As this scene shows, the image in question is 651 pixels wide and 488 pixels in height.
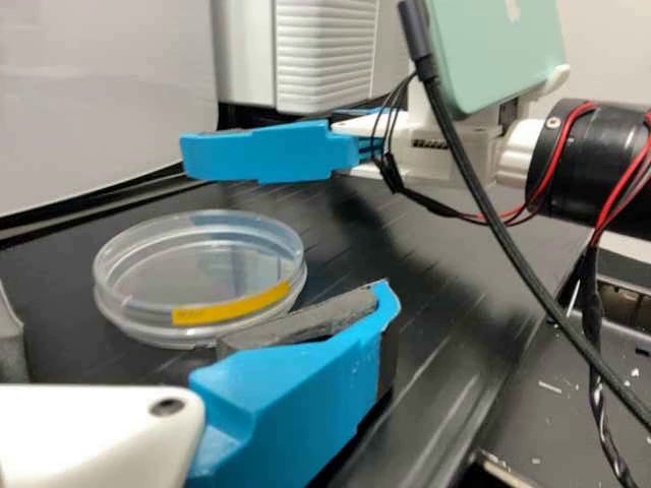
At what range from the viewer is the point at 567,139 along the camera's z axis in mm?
167
